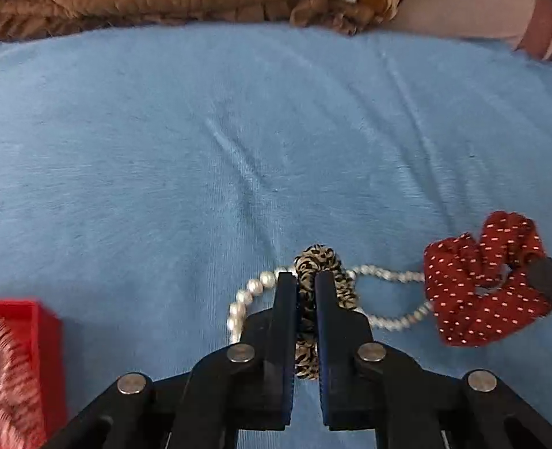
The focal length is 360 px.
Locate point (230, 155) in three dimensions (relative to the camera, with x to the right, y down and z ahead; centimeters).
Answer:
(-3.4, -5.0, 25.5)

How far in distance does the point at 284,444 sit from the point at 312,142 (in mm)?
213

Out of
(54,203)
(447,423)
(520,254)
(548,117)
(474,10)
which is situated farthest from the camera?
(474,10)

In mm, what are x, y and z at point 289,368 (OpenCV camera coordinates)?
(3, 35, 80)

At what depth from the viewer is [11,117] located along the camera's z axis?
24.5 cm

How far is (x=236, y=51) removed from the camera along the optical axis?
318 mm

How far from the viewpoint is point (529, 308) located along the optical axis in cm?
15.1

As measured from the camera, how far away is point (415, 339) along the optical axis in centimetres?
20.5

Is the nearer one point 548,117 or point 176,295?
point 176,295

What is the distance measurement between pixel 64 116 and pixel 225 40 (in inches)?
7.04

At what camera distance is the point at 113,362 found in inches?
6.96

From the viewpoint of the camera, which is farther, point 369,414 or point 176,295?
point 176,295

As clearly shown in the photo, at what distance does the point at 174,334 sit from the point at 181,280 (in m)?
0.03

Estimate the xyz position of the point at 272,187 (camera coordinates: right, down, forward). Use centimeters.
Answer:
(-0.2, -2.6, 24.6)

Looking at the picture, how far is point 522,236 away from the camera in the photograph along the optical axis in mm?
173

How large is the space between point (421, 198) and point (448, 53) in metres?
0.26

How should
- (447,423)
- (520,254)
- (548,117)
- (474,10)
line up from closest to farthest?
(447,423), (520,254), (548,117), (474,10)

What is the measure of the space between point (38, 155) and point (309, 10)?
1.045ft

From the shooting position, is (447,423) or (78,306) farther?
(78,306)

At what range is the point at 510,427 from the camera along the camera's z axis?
0.166 feet

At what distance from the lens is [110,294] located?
19.5cm

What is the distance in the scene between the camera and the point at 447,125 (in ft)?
1.00

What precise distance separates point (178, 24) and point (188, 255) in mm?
270
